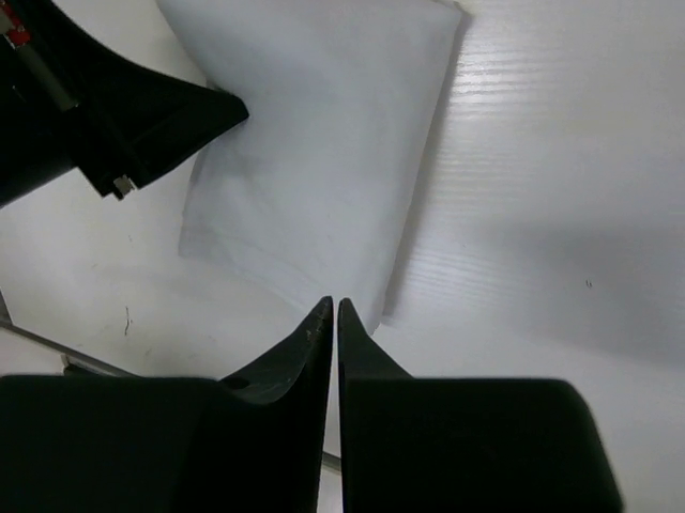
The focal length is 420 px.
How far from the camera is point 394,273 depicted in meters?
0.266

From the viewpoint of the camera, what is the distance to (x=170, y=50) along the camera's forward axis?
0.297 meters

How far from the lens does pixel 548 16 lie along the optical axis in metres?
0.190

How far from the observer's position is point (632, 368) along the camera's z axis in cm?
22.5

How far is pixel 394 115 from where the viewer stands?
0.774 ft

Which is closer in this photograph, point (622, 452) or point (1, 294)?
point (622, 452)

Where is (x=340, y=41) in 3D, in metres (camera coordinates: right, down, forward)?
(-0.006, -0.119, 0.234)

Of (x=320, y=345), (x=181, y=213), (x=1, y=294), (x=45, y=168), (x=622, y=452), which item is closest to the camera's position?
(x=320, y=345)

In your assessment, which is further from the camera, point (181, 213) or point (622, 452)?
point (181, 213)

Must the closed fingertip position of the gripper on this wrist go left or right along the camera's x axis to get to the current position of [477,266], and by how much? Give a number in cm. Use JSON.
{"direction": "right", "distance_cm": 7.9}

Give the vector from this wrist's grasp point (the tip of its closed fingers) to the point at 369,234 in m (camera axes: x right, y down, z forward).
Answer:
(0.017, -0.031, 0.113)

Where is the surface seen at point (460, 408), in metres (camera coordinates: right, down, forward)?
(0.008, 0.012, 0.033)

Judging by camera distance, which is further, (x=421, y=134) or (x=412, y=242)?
(x=412, y=242)

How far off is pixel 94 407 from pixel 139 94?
237 mm

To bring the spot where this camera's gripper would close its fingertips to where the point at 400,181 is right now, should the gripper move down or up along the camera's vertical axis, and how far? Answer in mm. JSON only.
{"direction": "up", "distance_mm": 61}

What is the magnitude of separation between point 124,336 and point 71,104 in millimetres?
323

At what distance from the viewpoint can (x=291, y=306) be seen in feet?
1.058

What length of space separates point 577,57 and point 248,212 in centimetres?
21.9

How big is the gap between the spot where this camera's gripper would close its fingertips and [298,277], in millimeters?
161

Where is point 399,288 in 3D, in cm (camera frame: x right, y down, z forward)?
(3.1, 2.2, 27.4)

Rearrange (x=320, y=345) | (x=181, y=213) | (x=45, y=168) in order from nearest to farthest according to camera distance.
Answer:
(x=320, y=345) < (x=45, y=168) < (x=181, y=213)

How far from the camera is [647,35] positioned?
0.177 m

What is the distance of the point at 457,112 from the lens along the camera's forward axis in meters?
0.222

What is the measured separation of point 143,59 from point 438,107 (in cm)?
22.8

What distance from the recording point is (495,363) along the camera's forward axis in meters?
0.261

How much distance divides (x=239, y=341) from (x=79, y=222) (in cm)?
21.4

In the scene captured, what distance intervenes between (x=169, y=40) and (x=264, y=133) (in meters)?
0.104
